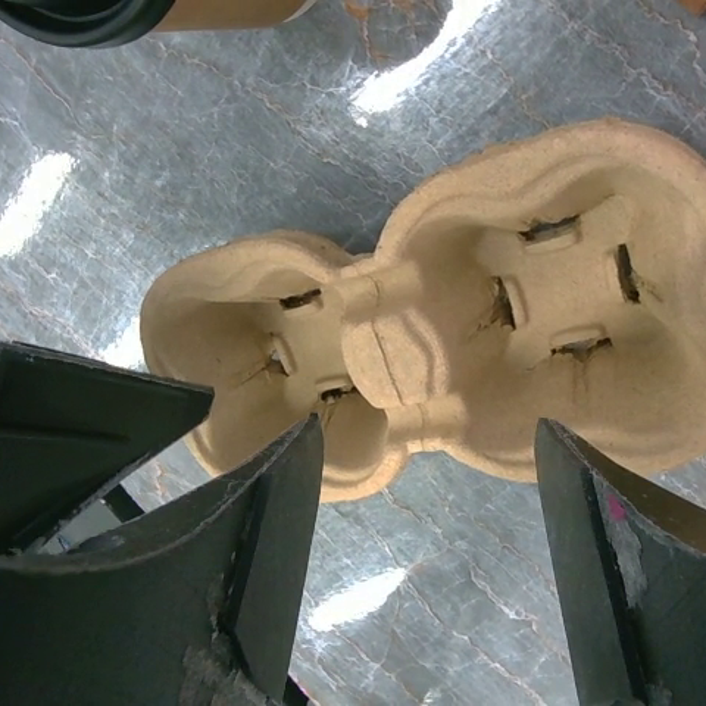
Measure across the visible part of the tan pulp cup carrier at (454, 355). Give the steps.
Physical size ≈ 9.4 cm
Opposite edges: (420, 186), (477, 469)
Size in pixels = sqrt((477 - 420)^2 + (469 - 186)^2) = 289 px
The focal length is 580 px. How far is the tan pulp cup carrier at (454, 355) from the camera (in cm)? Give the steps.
Depth = focal length * physical size / size in pixels = 580 * 9.4 / 289 = 18.9 cm
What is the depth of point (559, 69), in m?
0.193
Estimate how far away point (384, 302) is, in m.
0.190
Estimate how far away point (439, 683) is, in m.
0.337
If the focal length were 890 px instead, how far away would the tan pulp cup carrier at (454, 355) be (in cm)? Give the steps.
Depth = focal length * physical size / size in pixels = 890 * 9.4 / 289 = 28.9 cm
